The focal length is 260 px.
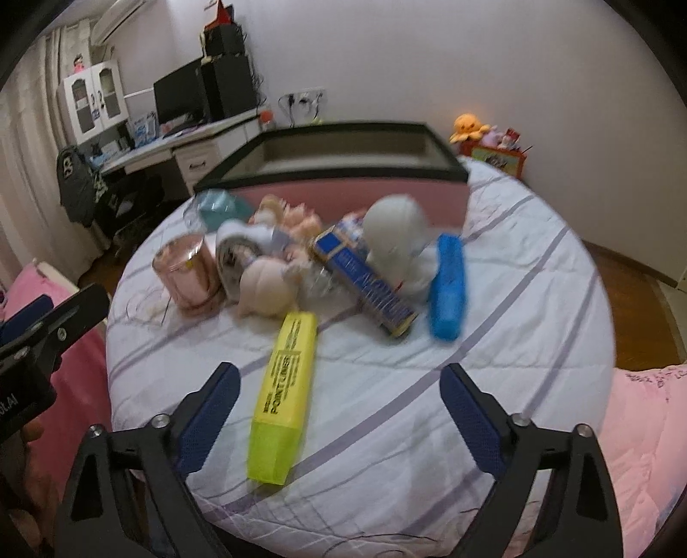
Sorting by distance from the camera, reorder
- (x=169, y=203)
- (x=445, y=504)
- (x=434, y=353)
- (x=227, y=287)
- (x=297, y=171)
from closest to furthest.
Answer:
(x=445, y=504) → (x=434, y=353) → (x=227, y=287) → (x=297, y=171) → (x=169, y=203)

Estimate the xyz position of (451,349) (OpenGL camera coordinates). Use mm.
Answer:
(71, -34, -153)

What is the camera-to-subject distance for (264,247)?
0.585 ft

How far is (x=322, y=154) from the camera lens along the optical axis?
40.5 centimetres

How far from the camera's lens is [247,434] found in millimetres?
125

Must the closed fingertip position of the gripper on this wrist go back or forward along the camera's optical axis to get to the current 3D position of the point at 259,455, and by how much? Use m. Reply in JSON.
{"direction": "back", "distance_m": 0.027}

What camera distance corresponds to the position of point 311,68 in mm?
1046

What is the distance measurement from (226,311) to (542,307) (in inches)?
9.65

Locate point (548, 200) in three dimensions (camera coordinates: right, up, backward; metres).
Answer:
(1.294, 0.577, -1.172)

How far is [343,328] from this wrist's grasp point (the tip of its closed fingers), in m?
0.044

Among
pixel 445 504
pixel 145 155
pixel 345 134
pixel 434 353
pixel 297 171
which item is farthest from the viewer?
pixel 145 155

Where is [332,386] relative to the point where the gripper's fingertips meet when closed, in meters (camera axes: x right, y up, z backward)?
(-0.005, -0.015, -0.014)

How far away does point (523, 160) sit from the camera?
0.920 m

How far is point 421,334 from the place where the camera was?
0.533 ft

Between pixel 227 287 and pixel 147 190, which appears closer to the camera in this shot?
pixel 227 287

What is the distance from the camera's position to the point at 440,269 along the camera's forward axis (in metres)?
0.184

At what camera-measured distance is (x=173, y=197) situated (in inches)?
77.68

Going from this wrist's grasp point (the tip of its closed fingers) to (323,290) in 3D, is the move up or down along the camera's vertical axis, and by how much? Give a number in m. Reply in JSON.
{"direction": "up", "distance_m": 0.039}

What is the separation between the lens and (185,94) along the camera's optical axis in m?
1.092

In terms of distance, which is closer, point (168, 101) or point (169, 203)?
point (168, 101)

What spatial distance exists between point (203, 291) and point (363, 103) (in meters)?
1.429

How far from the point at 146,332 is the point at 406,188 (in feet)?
0.851

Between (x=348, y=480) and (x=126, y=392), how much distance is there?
167mm

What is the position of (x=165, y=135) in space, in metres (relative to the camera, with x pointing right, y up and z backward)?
(-1.190, 1.093, -1.291)

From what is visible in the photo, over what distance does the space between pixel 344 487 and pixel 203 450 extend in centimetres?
7.1
